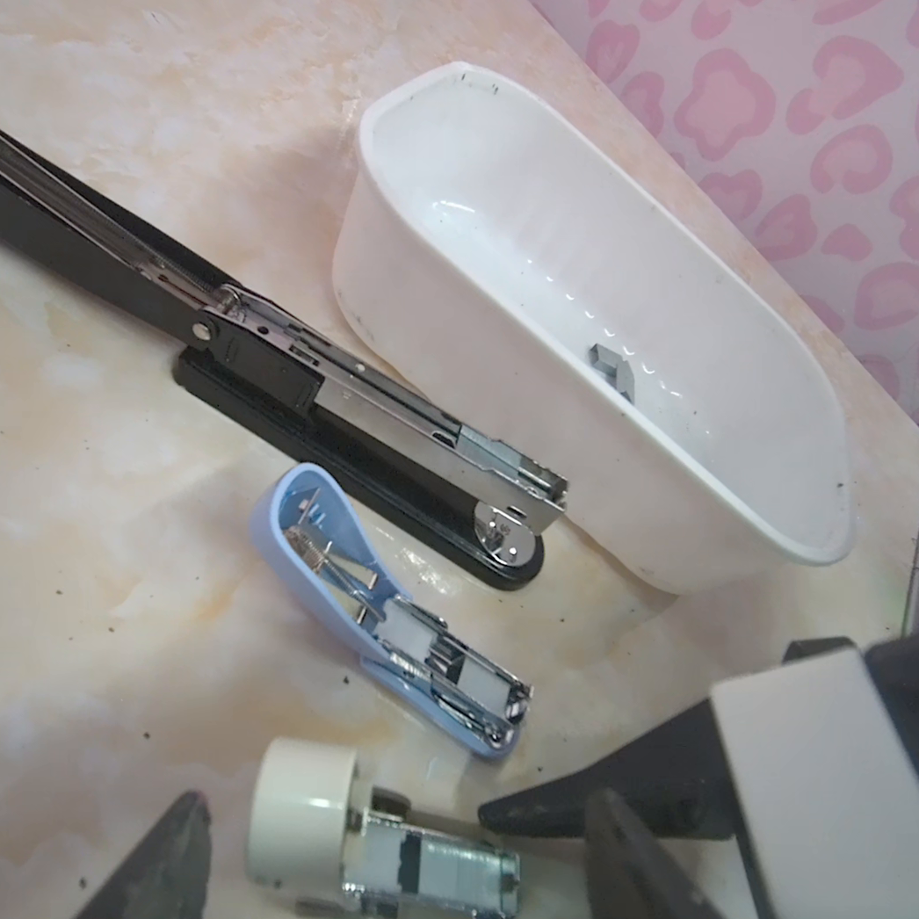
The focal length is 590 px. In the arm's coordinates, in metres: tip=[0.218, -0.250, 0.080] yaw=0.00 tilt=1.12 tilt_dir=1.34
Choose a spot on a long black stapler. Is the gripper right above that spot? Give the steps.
Long black stapler: pixel (453, 486)
Where the gripper would land: (260, 862)
Gap right in the picture ≈ 0.054 m
Gap up in the picture ≈ 0.114 m
Picture right, in the arm's axes = (cos(yaw), sin(yaw)) = (cos(0.00), sin(0.00)) = (1.000, 0.000)
Picture up, in the arm's axes = (-sin(yaw), cos(yaw)) = (0.000, 1.000)
Move = gap right · picture right + gap up · picture up = 0.054 · (1.000, 0.000) + 0.114 · (0.000, 1.000) = (0.054, 0.114) m
New position = tip + move = (0.218, -0.250) + (0.054, 0.114) = (0.272, -0.136) m
Distance to move = √(0.054² + 0.114²) = 0.126 m
Lined up (within 0.02 m)? 0.126 ≥ 0.02, so no
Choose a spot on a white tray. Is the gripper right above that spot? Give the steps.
White tray: pixel (512, 256)
Where the gripper would land: (260, 862)
Gap right in the picture ≈ 0.109 m
Gap up in the picture ≈ 0.282 m
Picture right, in the arm's axes = (cos(yaw), sin(yaw)) = (cos(0.00), sin(0.00)) = (1.000, 0.000)
Picture up, in the arm's axes = (-sin(yaw), cos(yaw)) = (0.000, 1.000)
Move = gap right · picture right + gap up · picture up = 0.109 · (1.000, 0.000) + 0.282 · (0.000, 1.000) = (0.109, 0.282) m
New position = tip + move = (0.218, -0.250) + (0.109, 0.282) = (0.327, 0.032) m
Distance to move = √(0.109² + 0.282²) = 0.302 m
Lined up (within 0.02 m)? 0.302 ≥ 0.02, so no
